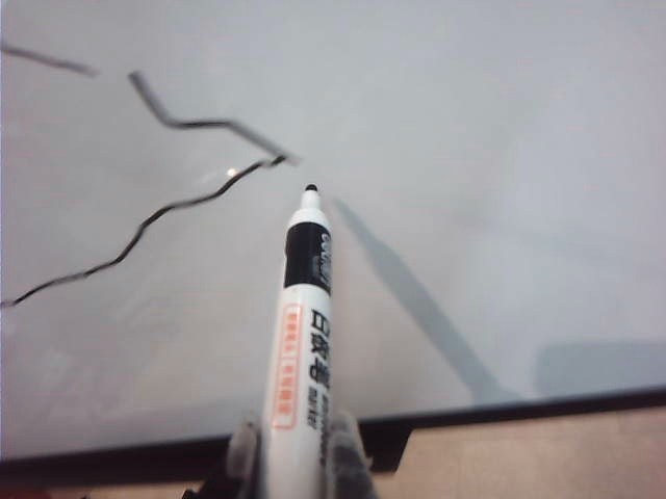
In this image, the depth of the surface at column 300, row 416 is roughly 9 cm.
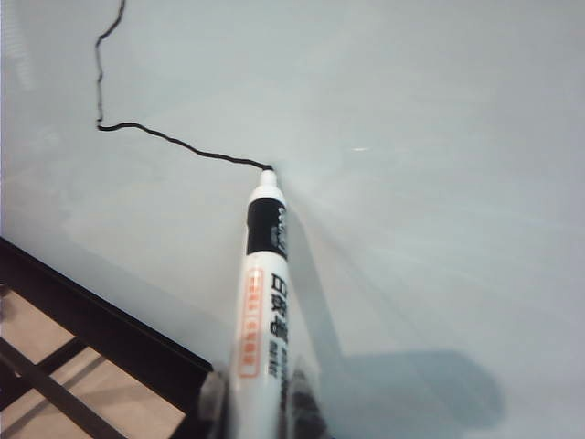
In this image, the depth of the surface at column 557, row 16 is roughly 10 cm.
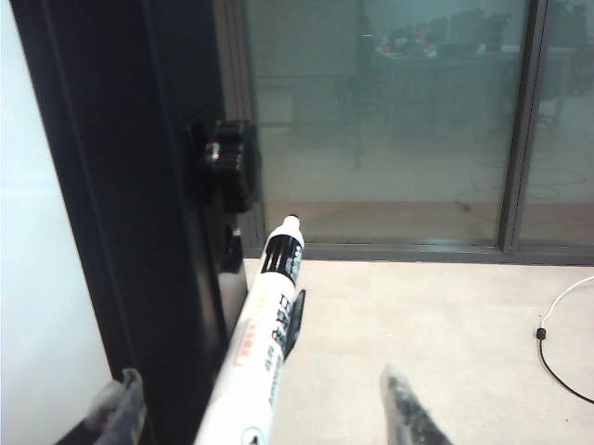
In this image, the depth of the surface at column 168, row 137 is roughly 8 cm.
